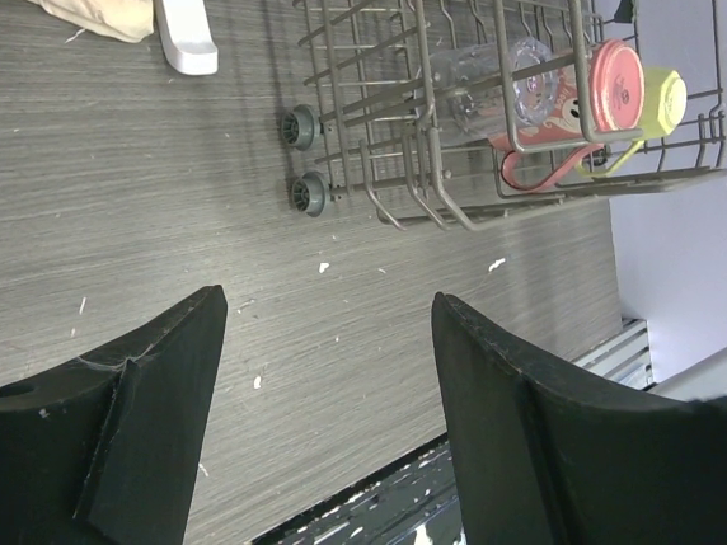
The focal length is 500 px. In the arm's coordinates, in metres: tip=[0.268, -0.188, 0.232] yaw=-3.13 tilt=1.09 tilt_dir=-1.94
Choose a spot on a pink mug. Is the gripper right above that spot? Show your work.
Pink mug: at (615, 71)
Spot straight below the gripper: (135, 289)
Error right in the image ≈ 0.333 m
Error up in the image ≈ 0.181 m
Image right, in the arm's axes = (cos(yaw), sin(yaw)) = (cos(-3.13), sin(-3.13)) = (-1.000, -0.012)
Image up, in the arm's axes = (-sin(yaw), cos(yaw)) = (0.012, -1.000)
Move = error right × image right + error up × image up = 0.333 × (-1.000, -0.012) + 0.181 × (0.012, -1.000) = (-0.331, -0.185) m
Target = tip + move = (0.268, -0.188) + (-0.331, -0.185) = (-0.063, -0.373) m
Distance to move = √((-0.331)² + (-0.185)²) = 0.379 m
Lined up (within 0.02 m)? 0.379 ≥ 0.02, so no
